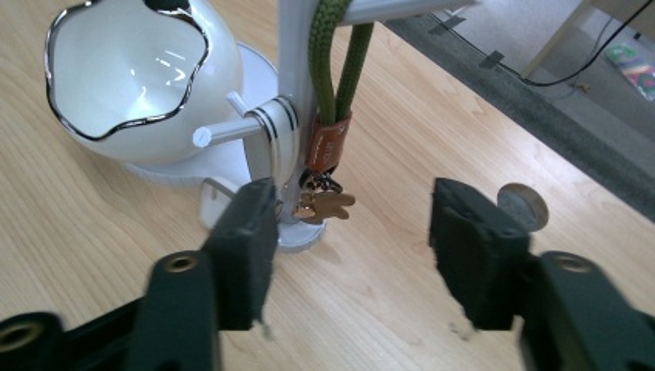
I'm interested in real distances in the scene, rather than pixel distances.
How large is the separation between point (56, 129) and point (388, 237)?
0.308m

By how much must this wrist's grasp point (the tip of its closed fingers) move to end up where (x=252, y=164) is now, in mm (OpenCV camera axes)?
(-44, -19, 48)

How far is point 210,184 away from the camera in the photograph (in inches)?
11.02

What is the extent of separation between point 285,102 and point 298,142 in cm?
2.2

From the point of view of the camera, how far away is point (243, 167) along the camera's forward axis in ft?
0.921

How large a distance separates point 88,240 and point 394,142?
27.1cm

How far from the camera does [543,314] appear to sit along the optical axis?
64 mm

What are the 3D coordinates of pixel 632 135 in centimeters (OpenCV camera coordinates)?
(113.7, -19.0, 123.5)

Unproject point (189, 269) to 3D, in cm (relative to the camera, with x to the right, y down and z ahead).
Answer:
(-2.7, 1.7, 6.7)

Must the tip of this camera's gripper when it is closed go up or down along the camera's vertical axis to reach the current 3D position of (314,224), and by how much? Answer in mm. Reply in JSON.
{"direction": "down", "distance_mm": 21}

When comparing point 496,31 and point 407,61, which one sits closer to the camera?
point 407,61

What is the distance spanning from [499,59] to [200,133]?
1.526m

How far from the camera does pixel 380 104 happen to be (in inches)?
13.63

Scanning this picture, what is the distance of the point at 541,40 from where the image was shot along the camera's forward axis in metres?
1.434

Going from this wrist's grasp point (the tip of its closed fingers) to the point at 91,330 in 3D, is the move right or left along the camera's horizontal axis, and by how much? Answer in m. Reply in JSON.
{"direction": "left", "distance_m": 0.052}

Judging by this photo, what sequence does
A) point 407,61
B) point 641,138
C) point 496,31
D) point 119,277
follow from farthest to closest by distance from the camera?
point 496,31
point 641,138
point 407,61
point 119,277

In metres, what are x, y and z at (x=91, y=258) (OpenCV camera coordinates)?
(-0.174, 0.054, 0.247)

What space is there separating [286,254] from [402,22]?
1.390m

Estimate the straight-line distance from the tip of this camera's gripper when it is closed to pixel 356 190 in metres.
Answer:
0.185

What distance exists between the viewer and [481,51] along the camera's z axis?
1.357m

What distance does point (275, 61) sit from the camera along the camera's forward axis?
35.9cm

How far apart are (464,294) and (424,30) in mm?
1512

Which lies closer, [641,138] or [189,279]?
[189,279]

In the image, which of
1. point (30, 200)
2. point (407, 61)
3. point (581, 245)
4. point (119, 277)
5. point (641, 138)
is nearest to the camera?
point (119, 277)

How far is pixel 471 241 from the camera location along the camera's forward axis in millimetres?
78

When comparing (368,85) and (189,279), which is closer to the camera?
(189,279)

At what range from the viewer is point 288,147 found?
5.91 inches
